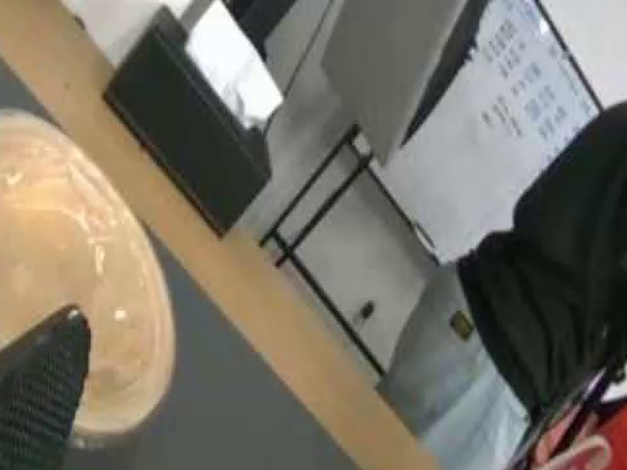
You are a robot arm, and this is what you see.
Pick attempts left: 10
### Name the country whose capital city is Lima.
Peru

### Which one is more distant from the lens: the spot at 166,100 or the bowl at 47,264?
The spot at 166,100.

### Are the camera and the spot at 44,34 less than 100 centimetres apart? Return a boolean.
True

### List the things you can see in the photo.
There is a round peach-coloured container, a black box with white paper in it, a whiteboard with writing, a table with a wood-coloured edge, and a person in a black top and light jeans.

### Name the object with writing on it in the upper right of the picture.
A whiteboard

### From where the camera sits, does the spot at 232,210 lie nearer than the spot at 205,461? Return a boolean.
False

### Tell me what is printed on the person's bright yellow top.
The person's top is black, not bright yellow, and no print can be seen on it.

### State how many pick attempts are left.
There are 10 pick attempts left.

